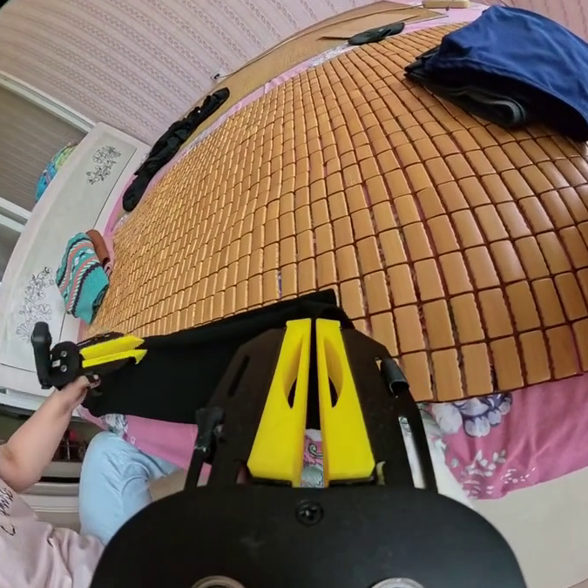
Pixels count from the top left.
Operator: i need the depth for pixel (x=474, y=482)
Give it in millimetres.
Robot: 109
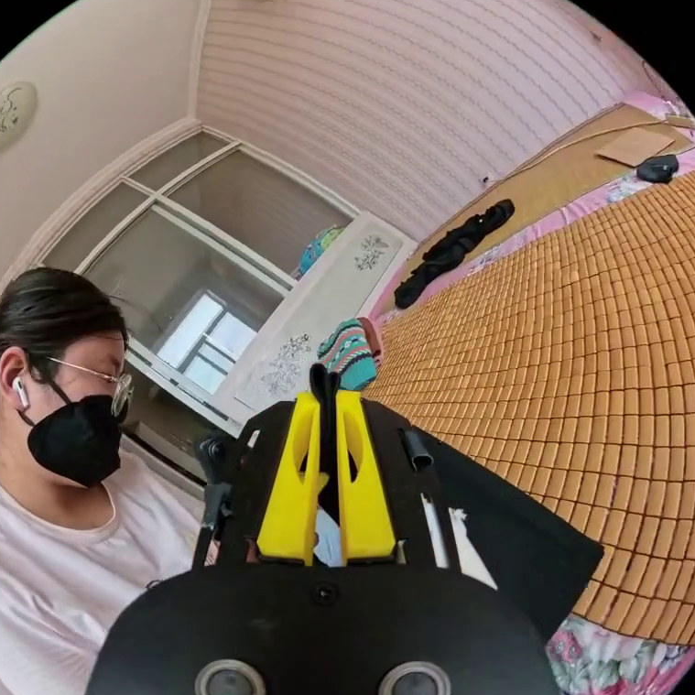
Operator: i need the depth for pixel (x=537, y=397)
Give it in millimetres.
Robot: 330
